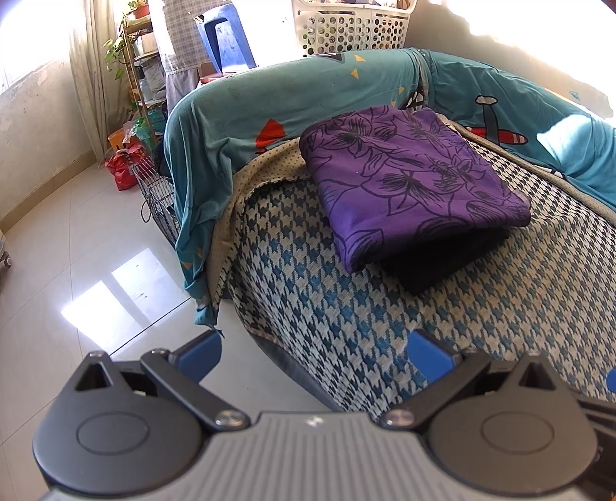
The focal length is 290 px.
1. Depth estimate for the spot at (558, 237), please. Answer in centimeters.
32.1
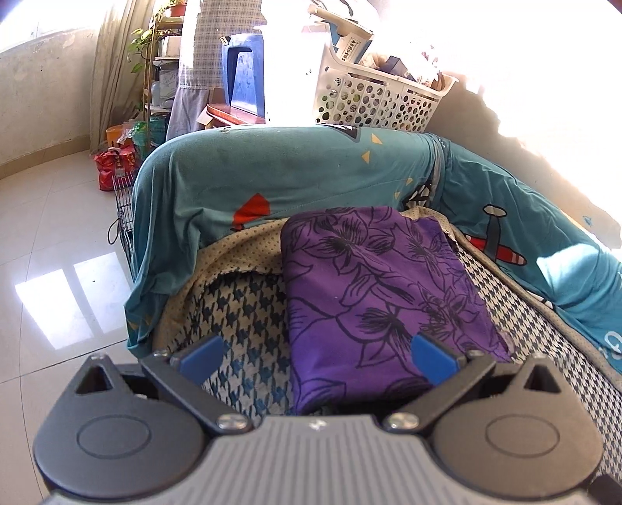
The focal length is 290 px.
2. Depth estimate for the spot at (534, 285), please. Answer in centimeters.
47.2
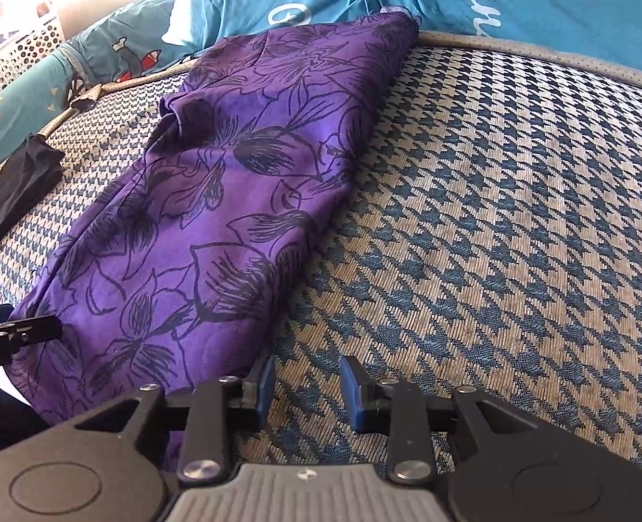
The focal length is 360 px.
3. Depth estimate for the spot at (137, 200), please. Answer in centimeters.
26.1
